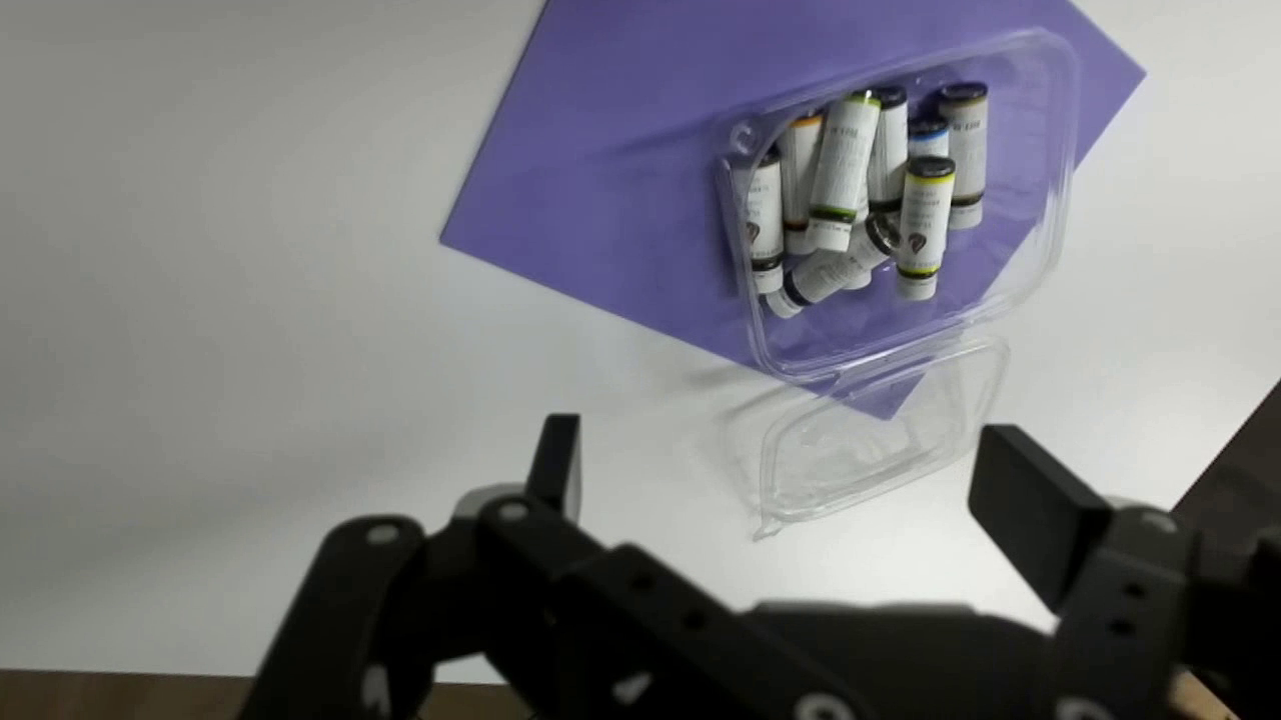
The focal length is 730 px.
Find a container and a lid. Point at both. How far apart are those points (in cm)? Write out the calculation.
Container: pixel (883, 358), depth ~ 47.7 cm
Lid: pixel (852, 436), depth ~ 50.6 cm
Gap in the image plane ~ 5.5 cm
Depth gap = 50.6 - 47.7 = 2.9 cm
Total distance = sqrt(gap in the image plane**2 + depth gap**2) = sqrt(5.5**2 + 2.9**2) = 6.2 cm
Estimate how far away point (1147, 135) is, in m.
0.445
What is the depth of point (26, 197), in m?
0.309
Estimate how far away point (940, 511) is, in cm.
57.5
